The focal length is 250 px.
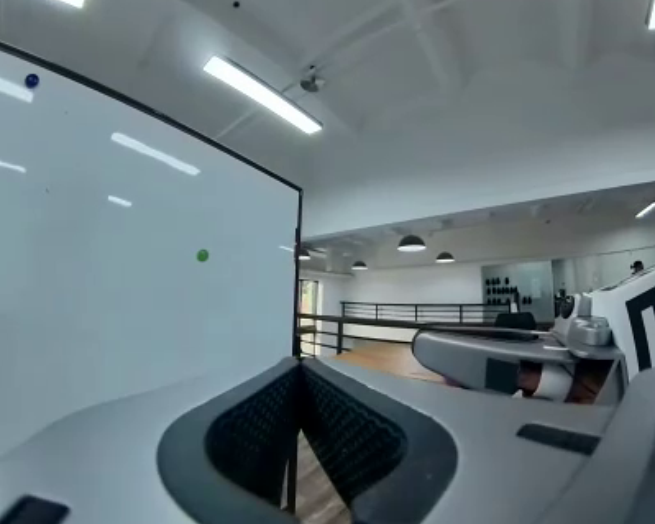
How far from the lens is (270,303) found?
0.76 meters

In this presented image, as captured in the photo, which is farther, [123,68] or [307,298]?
[307,298]

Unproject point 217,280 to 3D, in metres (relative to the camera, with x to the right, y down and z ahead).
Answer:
(-0.281, 0.050, 0.601)

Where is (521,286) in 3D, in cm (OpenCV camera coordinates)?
(434.8, 63.9, 489.7)

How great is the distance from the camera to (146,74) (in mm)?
1766

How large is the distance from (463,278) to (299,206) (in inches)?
207.71

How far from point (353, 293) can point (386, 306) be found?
0.80 m

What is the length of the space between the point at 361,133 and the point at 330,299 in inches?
133.22

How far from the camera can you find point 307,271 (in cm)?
527.0

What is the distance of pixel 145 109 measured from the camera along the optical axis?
1.360 ft

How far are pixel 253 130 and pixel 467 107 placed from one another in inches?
113.49

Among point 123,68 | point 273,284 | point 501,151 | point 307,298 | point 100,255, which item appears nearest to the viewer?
point 100,255

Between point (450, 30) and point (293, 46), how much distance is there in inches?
64.11

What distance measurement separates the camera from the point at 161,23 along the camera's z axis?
1300 mm

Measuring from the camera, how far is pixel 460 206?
2.86 meters

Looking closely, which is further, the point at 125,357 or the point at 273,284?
the point at 273,284

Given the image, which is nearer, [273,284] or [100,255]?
[100,255]

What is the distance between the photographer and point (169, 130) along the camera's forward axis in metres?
0.47

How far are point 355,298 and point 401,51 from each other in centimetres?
457.7

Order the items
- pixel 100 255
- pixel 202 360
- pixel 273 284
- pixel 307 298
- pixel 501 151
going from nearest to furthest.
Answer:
1. pixel 100 255
2. pixel 202 360
3. pixel 273 284
4. pixel 501 151
5. pixel 307 298

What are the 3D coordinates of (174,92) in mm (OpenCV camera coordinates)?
(-1705, -1883, 2098)

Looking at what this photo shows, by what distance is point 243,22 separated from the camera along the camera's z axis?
159.4 cm

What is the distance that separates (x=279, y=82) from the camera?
7.415 feet
